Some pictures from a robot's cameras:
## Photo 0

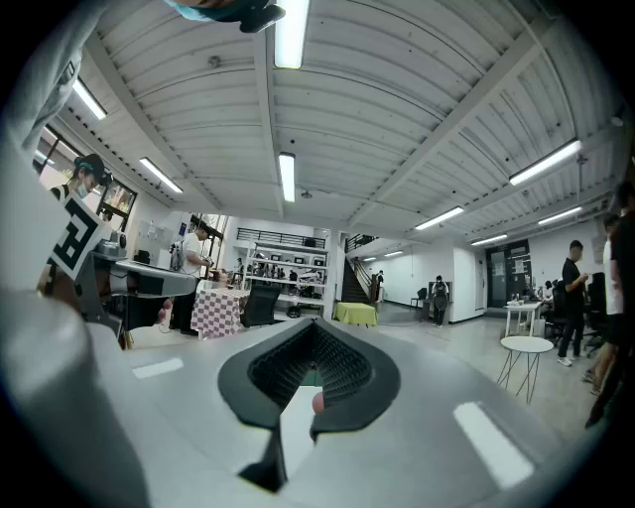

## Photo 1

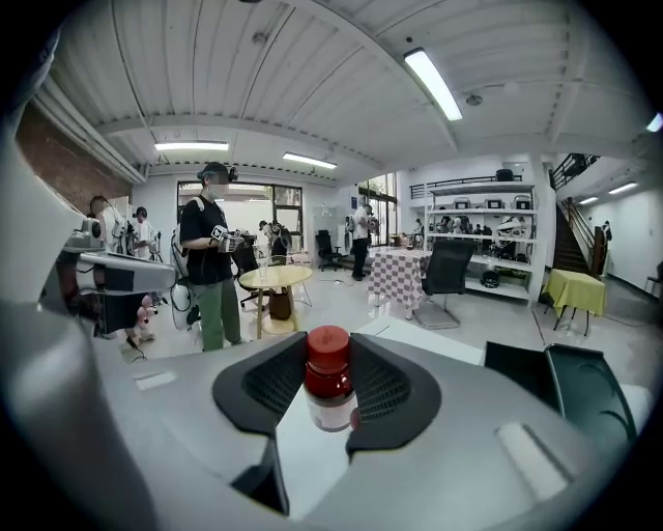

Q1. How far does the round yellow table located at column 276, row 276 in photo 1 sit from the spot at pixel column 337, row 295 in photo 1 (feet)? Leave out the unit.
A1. 5.4

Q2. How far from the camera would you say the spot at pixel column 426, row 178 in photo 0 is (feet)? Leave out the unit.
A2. 6.7

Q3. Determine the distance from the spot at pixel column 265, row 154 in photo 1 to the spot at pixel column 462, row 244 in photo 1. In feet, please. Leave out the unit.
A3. 13.3

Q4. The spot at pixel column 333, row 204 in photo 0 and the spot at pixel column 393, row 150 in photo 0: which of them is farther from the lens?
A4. spot at pixel column 333, row 204 in photo 0

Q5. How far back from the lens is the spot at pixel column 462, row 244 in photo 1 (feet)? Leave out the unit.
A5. 4.2

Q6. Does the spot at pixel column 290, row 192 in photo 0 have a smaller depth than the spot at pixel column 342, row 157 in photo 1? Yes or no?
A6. Yes.

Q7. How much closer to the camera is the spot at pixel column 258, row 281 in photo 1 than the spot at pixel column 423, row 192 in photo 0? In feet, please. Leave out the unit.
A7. 4.4

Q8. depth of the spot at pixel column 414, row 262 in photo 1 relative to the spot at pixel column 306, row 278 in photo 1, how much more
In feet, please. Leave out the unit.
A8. 1.4

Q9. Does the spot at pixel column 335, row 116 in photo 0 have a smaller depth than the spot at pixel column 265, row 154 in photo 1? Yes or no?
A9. Yes.

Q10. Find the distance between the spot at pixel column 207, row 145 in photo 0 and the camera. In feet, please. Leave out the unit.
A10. 5.9

